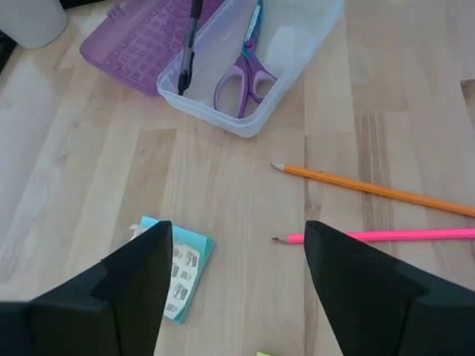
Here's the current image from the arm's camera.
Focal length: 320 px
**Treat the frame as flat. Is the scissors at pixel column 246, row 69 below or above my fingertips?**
above

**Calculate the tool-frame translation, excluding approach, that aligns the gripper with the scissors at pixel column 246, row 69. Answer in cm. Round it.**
3 centimeters to the right and 5 centimeters up

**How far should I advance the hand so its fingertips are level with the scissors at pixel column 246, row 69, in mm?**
288 millimeters

